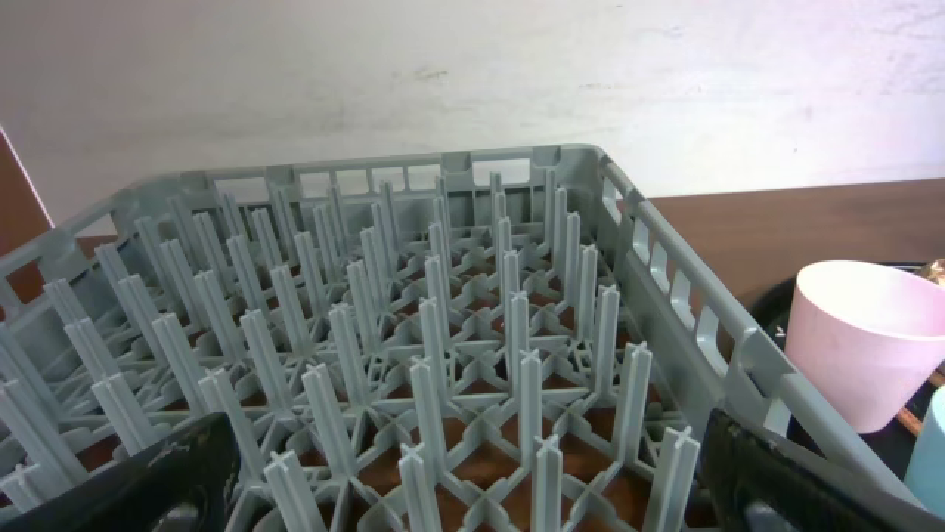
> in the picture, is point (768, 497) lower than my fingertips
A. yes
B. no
A
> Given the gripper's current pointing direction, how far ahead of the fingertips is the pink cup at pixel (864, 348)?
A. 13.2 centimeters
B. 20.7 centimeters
A
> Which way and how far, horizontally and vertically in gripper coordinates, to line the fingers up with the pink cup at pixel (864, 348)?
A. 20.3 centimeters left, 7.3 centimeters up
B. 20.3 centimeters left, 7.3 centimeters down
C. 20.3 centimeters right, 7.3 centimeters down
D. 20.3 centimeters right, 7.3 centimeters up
C
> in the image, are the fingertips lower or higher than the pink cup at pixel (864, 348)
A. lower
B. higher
A
